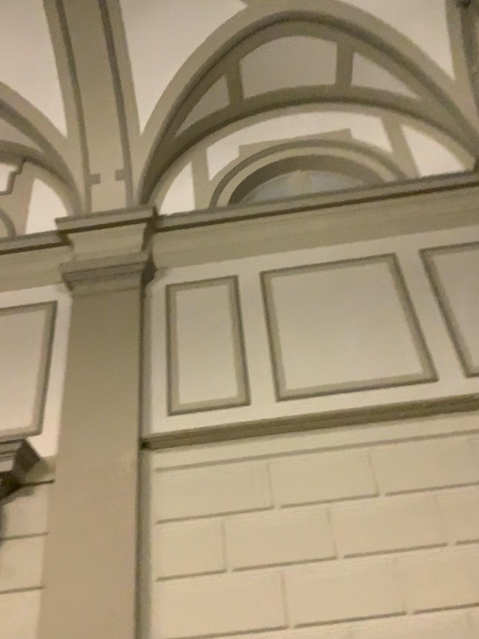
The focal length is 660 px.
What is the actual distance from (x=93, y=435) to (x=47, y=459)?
0.33 meters

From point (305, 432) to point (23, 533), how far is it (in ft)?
6.31

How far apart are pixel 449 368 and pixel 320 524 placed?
142 cm

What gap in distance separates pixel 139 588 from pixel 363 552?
134 centimetres

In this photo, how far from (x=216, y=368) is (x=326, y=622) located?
1862 millimetres

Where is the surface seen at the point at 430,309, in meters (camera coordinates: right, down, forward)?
(1.42, -0.07, 4.88)

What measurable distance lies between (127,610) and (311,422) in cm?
162

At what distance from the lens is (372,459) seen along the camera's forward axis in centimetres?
421

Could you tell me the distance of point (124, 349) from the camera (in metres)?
4.88

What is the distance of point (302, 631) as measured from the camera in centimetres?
364

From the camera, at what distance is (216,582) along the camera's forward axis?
3.86 meters

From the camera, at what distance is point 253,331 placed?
4.98 m

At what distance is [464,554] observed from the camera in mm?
3780

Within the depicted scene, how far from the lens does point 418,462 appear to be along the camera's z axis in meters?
4.16

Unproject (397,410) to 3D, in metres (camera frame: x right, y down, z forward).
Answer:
(1.05, 0.61, 4.40)

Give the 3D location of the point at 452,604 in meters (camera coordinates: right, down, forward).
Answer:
(1.17, 1.56, 3.63)

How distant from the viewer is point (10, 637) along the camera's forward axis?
3819 millimetres

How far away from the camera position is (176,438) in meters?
4.46
